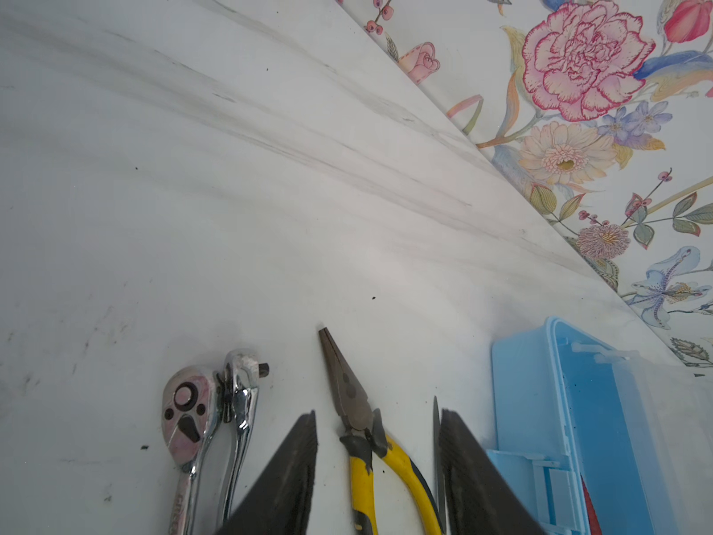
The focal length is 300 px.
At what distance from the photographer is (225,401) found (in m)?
0.170

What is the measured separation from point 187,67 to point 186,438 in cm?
25.5

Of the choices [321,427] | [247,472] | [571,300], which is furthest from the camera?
[571,300]

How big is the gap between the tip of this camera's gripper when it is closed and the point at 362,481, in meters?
0.124

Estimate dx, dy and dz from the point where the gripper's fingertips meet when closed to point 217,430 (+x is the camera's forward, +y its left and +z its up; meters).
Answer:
(0.084, 0.084, -0.037)

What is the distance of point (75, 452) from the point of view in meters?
0.151

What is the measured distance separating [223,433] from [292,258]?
11.5 cm

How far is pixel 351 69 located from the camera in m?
0.366

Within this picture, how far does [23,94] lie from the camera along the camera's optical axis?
191 millimetres

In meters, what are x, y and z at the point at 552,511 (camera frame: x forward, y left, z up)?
(0.206, -0.140, -0.162)

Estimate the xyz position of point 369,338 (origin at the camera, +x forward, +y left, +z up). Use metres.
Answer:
(0.247, -0.012, -0.054)

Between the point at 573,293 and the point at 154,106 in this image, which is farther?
the point at 573,293

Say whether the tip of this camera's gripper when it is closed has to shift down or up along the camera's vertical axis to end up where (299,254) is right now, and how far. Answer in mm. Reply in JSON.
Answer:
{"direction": "up", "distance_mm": 59}

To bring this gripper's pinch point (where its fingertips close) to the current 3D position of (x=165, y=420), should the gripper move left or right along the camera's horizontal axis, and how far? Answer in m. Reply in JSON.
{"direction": "left", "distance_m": 0.102}

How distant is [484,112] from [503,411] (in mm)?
413

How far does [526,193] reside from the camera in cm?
52.8

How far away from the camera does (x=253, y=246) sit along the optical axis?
22.6 centimetres

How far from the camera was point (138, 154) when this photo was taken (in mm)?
210

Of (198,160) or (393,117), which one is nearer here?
(198,160)

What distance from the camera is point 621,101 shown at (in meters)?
0.382

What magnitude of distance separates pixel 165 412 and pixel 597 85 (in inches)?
22.36

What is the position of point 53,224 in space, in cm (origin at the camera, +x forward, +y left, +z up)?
(17.6, 16.3, 2.2)

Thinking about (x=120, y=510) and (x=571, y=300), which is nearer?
(x=120, y=510)

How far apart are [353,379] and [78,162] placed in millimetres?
212

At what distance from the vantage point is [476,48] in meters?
0.410

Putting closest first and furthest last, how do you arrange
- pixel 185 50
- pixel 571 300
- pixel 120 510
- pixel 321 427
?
pixel 120 510 → pixel 321 427 → pixel 185 50 → pixel 571 300

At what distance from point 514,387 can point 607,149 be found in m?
0.395
